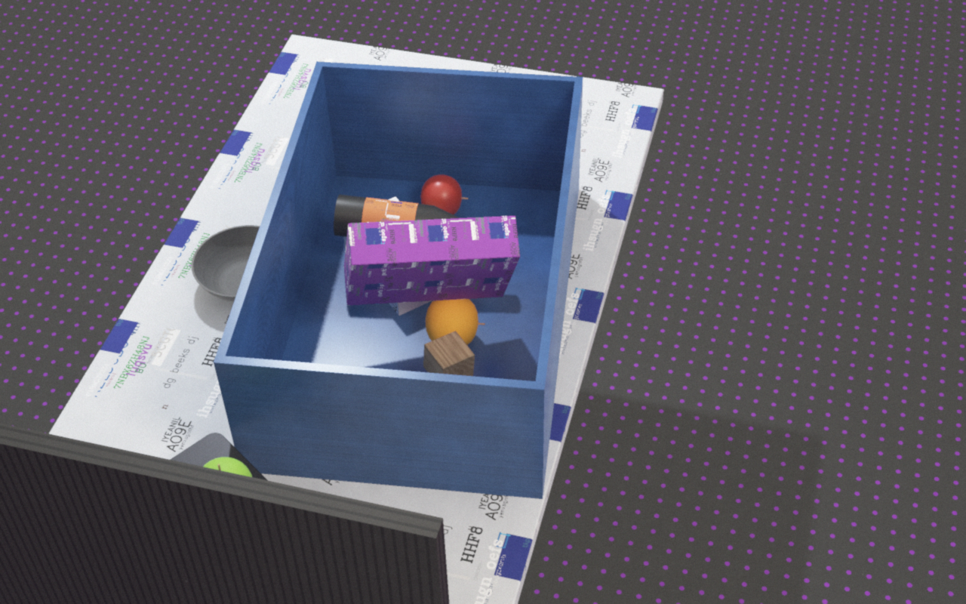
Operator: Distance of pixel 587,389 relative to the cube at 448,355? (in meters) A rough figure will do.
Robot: ~1.1 metres.
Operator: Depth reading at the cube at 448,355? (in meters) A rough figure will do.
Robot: ~1.8 metres.
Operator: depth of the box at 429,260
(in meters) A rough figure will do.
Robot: ~1.8 metres.
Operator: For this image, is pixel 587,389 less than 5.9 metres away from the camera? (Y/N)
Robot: Y.
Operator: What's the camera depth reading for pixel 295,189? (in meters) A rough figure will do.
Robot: ~2.0 metres.
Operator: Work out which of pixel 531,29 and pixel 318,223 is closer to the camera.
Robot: Pixel 318,223.
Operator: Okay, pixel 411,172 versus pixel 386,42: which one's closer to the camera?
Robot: Pixel 411,172.
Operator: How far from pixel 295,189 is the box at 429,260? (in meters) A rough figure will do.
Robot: ~0.3 metres.
